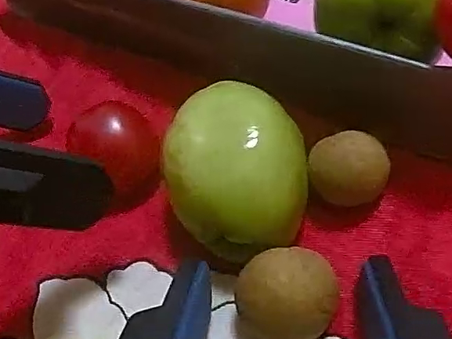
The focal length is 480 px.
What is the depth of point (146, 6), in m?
0.149
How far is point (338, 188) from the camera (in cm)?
13.1
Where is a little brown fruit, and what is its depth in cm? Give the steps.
Location: (286, 296)
Endpoints: (237, 308), (339, 287)
Apparent size = √((339 - 237)² + (308 - 287)²) = 104 px
Real size ≈ 2.5 cm
Distance = focal length × real size / apparent size = 480 × 2.5 / 104 = 11.5 cm
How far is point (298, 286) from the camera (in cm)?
10.7
